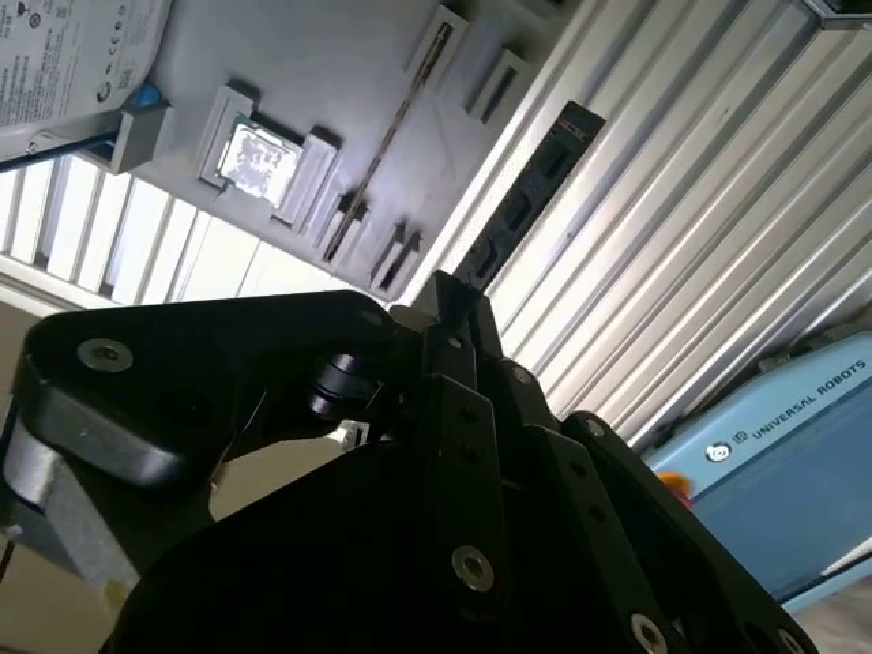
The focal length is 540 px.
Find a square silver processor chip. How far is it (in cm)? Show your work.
Location: (259, 162)
Edges: (225, 147), (290, 177)
Size in the image = sqrt((290 - 225)^2 + (177 - 147)^2) = 72 px
Real size: about 3.6 cm
Distance from the camera = focal length * real size / size in the image = 540 * 3.6 / 72 = 27.0 cm
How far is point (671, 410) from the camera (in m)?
0.387
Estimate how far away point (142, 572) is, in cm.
5.9
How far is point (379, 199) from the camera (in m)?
0.305
